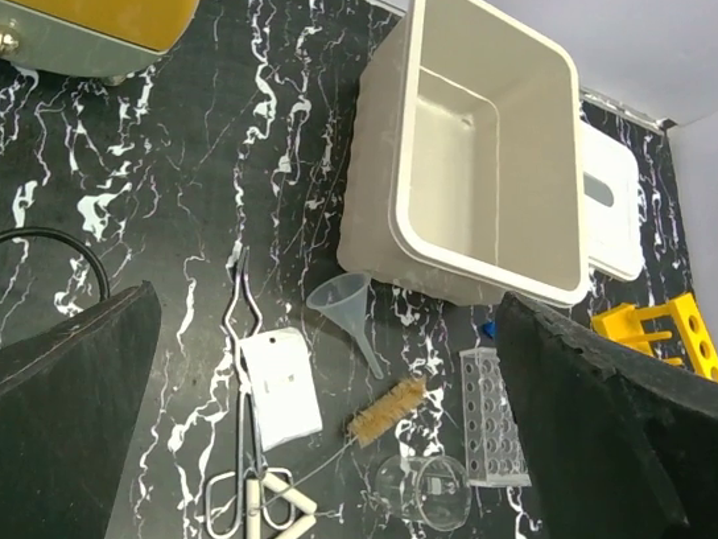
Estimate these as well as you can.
**How much distance separates the camera from the funnel at pixel [339, 297] (inches)? Round it.**
21

**Tell me whether the funnel at pixel [339, 297] sits left of the fingers. (Y/N)**
N

